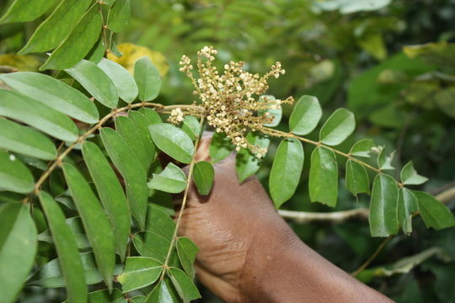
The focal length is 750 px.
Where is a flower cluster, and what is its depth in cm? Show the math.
Location: (232, 98)
Opposite edges: (183, 55), (266, 151)
Size in the image = sqrt((266 - 183)^2 + (151 - 55)^2) = 127 px
Actual size ≈ 8.9 cm
Depth = focal length * actual size / size in the image = 750 * 8.9 / 127 = 52.6 cm
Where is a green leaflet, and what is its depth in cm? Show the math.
Location: (92, 220)
Opposite edges: (68, 163), (110, 288)
Size in the image = sqrt((110 - 68)^2 + (288 - 163)^2) = 132 px
Actual size ≈ 7.7 cm
Depth = focal length * actual size / size in the image = 750 * 7.7 / 132 = 43.8 cm
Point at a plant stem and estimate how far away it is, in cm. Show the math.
Location: (183, 204)
Opposite edges: (161, 279), (203, 118)
Size in the image = sqrt((203 - 161)^2 + (279 - 118)^2) = 166 px
Actual size ≈ 11.1 cm
Depth = focal length * actual size / size in the image = 750 * 11.1 / 166 = 50.2 cm
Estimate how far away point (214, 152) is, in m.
0.568
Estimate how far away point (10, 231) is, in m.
0.412
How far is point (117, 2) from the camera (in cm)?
53.7
